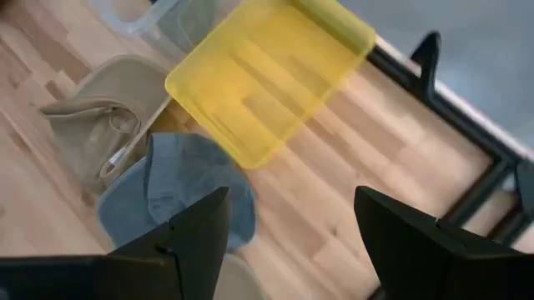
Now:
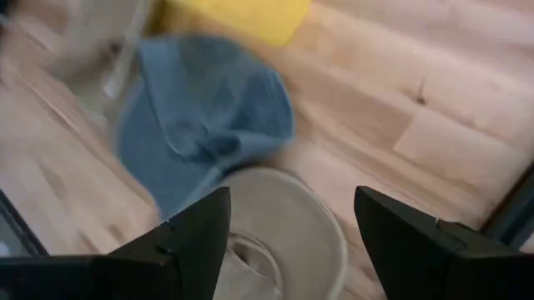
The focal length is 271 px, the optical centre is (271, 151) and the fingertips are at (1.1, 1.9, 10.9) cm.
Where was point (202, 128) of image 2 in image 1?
[179, 203]
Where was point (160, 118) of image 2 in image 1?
[149, 190]
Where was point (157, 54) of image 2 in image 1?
[164, 142]
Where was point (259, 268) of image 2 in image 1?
out of view
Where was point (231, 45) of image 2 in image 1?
[223, 152]
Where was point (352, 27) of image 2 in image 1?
[305, 172]
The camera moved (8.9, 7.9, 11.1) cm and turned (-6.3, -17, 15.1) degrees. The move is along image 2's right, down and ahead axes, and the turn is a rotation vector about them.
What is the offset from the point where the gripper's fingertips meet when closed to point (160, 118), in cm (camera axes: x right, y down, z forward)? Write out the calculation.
Same point in image 1: (149, 190)
Lens distortion: small
Without the rotation = (149, 190) rotated by (6.3, 17, -15.1) degrees = (246, 176)
Shift in x = 246 - 160 = 86 px
Pixels from centre = 246 - 271 = -25 px
Depth = (focal length * move right - pixels from centre * move ahead) / shift = (271 * 8.9 - (-25) * 11.1) / 86 = (2411.9 - (-277.5)) / 86 = 2689.4 / 86 = 31.3 cm
Right of the camera = (x - centre x) * depth / focal length = (160 - 271) * 31.3 / 271 = -12.8 cm
Down from the camera = (y - centre y) * depth / focal length = (118 - 151) * 31.3 / 271 = -3.8 cm
Offset = (right, down, depth) - fingertips = (-12.8, -3.8, 31.3) - (1.1, 1.9, 10.9) = (-13.9, -5.7, 20.4) cm
If I closed now, would that point be between the fingertips? no
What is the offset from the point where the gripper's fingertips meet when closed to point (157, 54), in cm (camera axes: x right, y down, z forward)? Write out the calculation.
Same point in image 1: (164, 142)
Lens distortion: small
Without the rotation = (164, 142) rotated by (6.3, 17, -15.1) degrees = (246, 130)
Shift in x = 246 - 157 = 89 px
Pixels from centre = 246 - 271 = -25 px
Depth = (focal length * move right - pixels from centre * move ahead) / shift = (271 * 8.9 - (-25) * 11.1) / 89 = (2411.9 - (-277.5)) / 89 = 2689.4 / 89 = 30.2 cm
Right of the camera = (x - centre x) * depth / focal length = (157 - 271) * 30.2 / 271 = -12.7 cm
Down from the camera = (y - centre y) * depth / focal length = (54 - 151) * 30.2 / 271 = -10.8 cm
Offset = (right, down, depth) - fingertips = (-12.7, -10.8, 30.2) - (1.1, 1.9, 10.9) = (-13.8, -12.7, 19.3) cm
If I closed now, would that point be between the fingertips? no
